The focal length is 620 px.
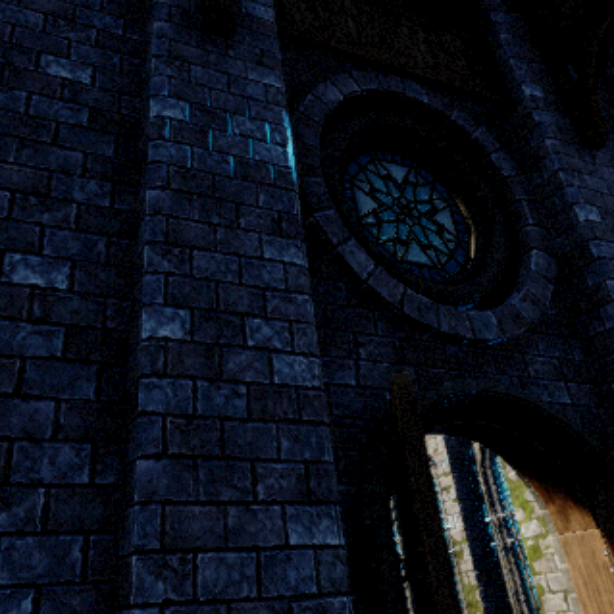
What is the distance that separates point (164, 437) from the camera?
116 inches

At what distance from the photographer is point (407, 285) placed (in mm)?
4743

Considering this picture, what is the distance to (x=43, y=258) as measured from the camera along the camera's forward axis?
3266 mm

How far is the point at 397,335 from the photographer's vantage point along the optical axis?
446 centimetres

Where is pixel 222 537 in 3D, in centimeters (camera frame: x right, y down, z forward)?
(-39, 99, 291)

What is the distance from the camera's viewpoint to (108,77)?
13.1 feet

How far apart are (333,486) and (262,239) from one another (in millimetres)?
1394

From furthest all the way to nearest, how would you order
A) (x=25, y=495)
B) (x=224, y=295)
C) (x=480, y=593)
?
(x=480, y=593) > (x=224, y=295) > (x=25, y=495)

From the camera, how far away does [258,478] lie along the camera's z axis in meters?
3.11

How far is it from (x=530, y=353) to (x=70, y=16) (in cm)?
428

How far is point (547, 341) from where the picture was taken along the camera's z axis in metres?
5.21

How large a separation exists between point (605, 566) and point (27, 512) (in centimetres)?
376

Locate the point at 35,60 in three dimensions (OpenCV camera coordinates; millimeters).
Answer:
(-1816, -1639, 3742)

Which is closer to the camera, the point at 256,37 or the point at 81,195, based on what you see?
the point at 81,195

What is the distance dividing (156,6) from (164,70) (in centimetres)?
67

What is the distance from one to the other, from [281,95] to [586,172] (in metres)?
3.22

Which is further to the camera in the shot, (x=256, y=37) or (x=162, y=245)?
(x=256, y=37)

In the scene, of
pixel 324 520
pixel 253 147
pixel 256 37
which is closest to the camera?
pixel 324 520

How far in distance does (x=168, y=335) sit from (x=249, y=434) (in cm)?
62

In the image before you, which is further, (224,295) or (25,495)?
(224,295)

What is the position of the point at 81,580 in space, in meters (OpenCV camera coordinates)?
(-0.99, 1.15, 2.83)

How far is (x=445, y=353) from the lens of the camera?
15.1 ft

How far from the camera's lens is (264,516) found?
3051 mm
